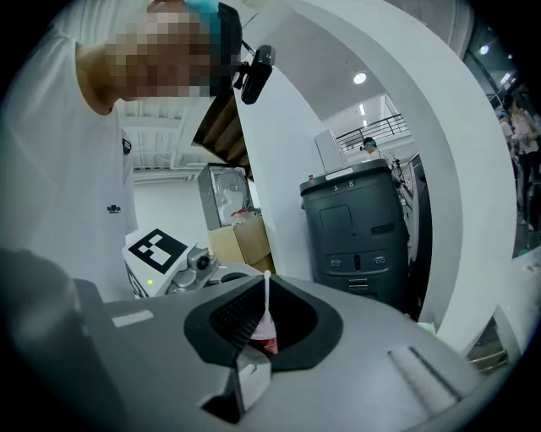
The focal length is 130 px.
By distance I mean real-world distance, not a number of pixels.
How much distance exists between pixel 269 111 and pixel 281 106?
35.8 cm

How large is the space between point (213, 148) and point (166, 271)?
2544 millimetres

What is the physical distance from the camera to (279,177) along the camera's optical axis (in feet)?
2.952

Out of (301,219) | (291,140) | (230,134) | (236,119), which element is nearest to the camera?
(301,219)

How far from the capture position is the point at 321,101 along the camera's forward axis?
127.57 inches

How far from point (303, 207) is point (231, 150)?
6.439 feet

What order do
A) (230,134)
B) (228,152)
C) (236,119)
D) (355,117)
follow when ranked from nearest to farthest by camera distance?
(236,119)
(230,134)
(228,152)
(355,117)

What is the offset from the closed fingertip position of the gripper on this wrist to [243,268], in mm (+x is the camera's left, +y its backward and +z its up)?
(31, -66, -26)

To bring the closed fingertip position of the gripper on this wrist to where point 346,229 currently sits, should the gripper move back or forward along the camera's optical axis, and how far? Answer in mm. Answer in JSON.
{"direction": "forward", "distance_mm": 497}

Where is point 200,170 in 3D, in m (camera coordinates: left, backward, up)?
(1.627, -2.691, 1.021)

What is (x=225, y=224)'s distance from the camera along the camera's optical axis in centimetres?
146.9

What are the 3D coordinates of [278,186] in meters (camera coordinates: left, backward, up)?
(-0.057, -0.880, 0.193)

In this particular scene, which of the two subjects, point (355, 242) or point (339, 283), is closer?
point (355, 242)

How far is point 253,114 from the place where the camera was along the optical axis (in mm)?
821

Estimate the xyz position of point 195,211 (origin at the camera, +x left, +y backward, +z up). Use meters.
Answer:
(1.918, -3.014, 0.056)

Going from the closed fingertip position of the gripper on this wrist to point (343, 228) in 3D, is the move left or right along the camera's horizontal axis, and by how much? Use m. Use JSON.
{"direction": "right", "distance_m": 0.389}

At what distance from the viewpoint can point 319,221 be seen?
697 millimetres

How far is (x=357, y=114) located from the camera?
334.7cm

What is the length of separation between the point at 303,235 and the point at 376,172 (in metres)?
0.680

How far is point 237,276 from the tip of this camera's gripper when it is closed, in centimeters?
7.4

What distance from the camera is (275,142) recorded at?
0.950m

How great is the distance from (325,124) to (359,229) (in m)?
5.212

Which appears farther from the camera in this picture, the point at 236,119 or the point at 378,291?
the point at 236,119

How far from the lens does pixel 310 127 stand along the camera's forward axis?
174.7 centimetres

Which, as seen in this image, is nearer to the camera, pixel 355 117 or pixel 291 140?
pixel 291 140

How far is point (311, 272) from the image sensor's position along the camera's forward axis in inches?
40.23

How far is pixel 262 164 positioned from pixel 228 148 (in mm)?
1752
